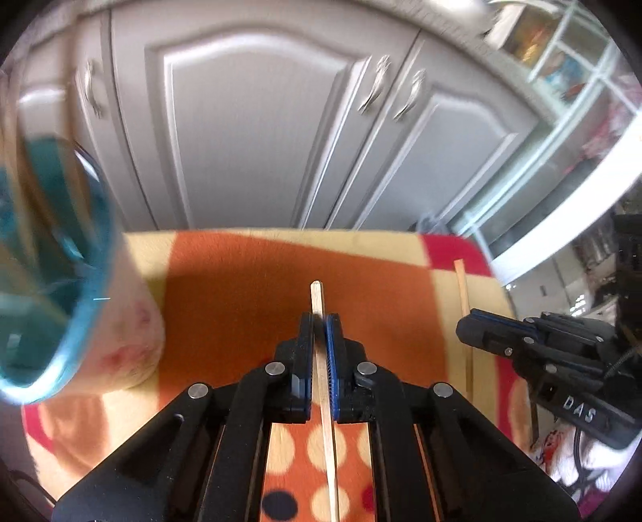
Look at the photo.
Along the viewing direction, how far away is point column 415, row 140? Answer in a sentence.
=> The scene depth at point column 415, row 140 is 43.3 cm.
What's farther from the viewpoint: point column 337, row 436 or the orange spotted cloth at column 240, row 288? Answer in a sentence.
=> Of point column 337, row 436 and the orange spotted cloth at column 240, row 288, the one farther from the camera is the orange spotted cloth at column 240, row 288.
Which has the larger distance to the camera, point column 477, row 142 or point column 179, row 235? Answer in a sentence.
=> Comparing point column 477, row 142 with point column 179, row 235, the object at greater depth is point column 477, row 142.
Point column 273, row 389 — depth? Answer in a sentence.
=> The distance from the camera to point column 273, row 389 comes out to 7.4 cm.
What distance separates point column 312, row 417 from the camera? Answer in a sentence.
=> Point column 312, row 417 sits 16.0 cm from the camera.
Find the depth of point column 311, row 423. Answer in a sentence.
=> In camera coordinates, point column 311, row 423 has a depth of 15.7 cm.
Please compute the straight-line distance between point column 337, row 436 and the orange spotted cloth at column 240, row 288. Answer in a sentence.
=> The orange spotted cloth at column 240, row 288 lies at a distance from point column 337, row 436 of about 14.1 cm.
